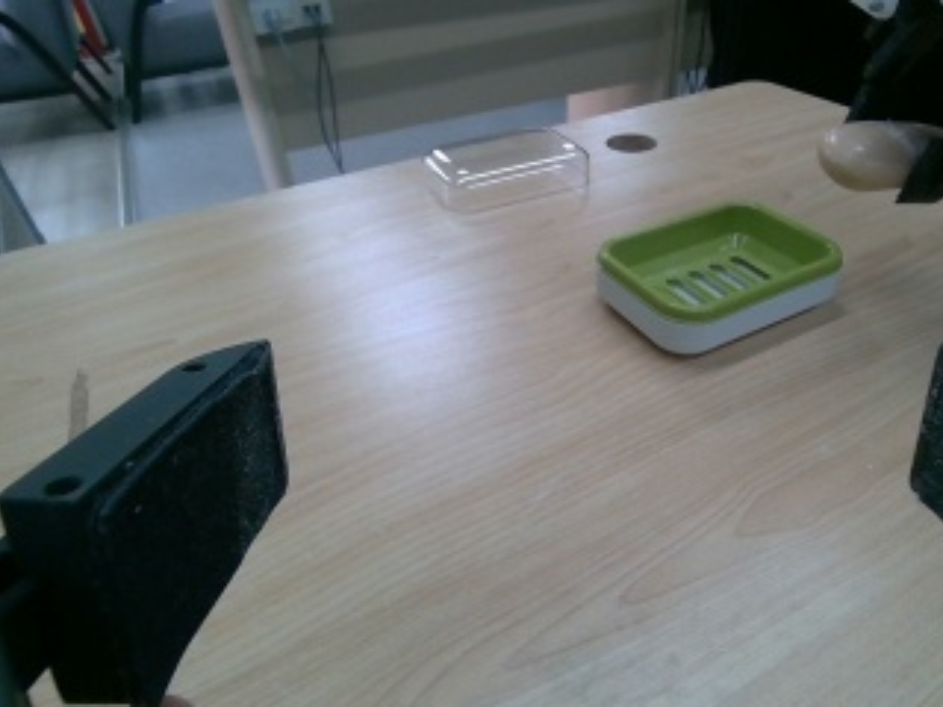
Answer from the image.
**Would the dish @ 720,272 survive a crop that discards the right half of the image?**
No

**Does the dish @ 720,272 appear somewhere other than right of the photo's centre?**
No

